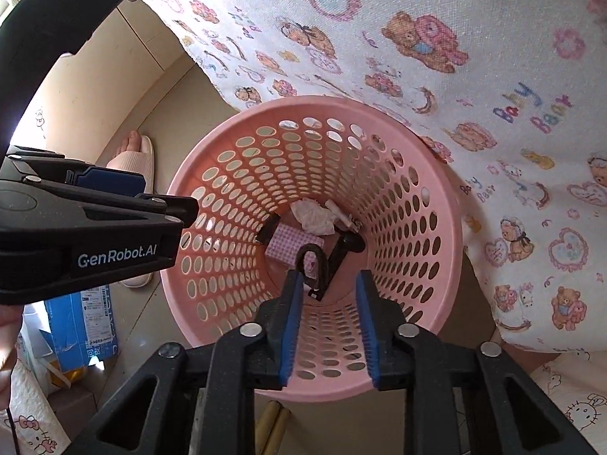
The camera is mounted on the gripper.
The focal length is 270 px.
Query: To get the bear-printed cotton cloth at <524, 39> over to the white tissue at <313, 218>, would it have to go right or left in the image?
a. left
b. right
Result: a
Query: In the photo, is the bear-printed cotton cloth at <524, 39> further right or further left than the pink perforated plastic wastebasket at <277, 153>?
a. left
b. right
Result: b
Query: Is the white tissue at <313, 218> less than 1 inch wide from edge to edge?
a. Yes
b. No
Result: b
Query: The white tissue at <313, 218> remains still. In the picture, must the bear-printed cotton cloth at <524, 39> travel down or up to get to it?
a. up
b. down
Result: b
